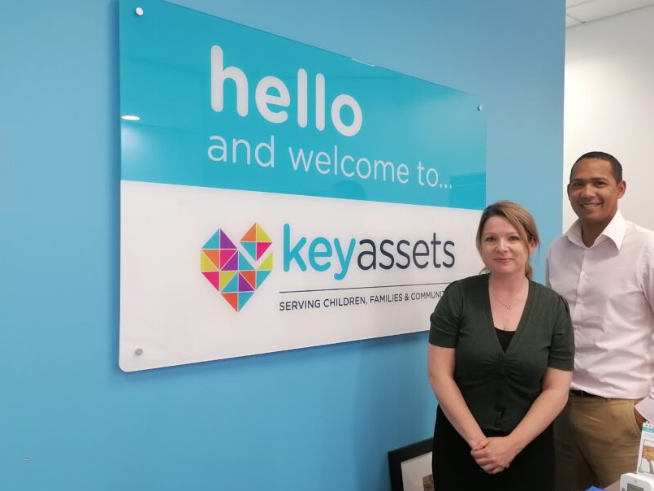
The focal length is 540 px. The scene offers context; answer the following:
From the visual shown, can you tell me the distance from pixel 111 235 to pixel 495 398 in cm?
124

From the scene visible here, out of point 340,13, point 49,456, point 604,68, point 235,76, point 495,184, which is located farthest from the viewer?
point 604,68

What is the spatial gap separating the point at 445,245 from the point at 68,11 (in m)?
1.57

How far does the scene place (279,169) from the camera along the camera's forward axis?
1731 millimetres

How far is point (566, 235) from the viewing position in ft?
7.29

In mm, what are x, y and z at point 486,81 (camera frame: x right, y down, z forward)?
(743, -763, 2487)

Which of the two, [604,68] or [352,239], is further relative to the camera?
[604,68]

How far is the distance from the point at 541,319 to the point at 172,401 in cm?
117

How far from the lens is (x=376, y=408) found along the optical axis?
2071 millimetres

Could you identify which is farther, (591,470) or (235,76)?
(591,470)

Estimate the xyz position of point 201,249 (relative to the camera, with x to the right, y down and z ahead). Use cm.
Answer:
(-36, 1, 156)

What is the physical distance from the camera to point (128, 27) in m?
1.43

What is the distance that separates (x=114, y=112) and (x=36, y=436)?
2.70 ft

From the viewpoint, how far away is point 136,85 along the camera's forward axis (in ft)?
4.76

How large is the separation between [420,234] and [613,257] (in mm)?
749

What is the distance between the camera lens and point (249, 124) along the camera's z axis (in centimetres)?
167

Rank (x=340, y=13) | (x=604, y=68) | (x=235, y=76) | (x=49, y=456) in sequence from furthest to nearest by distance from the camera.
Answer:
(x=604, y=68) > (x=340, y=13) > (x=235, y=76) > (x=49, y=456)

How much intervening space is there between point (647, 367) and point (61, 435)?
1986 millimetres

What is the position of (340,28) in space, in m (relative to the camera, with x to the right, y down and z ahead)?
(0.05, -0.77, 1.94)

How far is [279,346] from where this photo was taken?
67.9 inches

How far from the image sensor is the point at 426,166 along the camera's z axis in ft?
7.18

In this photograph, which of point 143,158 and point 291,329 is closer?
point 143,158

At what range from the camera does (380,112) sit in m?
2.03
